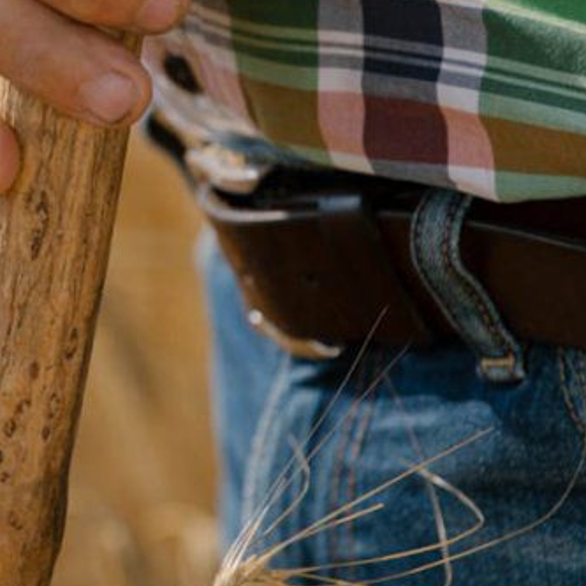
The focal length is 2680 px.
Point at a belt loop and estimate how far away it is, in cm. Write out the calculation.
Position in the image: (461, 285)
Edge pixels: (421, 197), (505, 380)
Apparent size = √((505 − 421)² + (380 − 197)²) = 201 px
Real size ≈ 5.0 cm
Depth = focal length × real size ÷ apparent size = 2680 × 5.0 ÷ 201 = 66.7 cm
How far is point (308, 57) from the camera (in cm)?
67.1
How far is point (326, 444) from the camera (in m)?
0.726
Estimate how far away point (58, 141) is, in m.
0.607
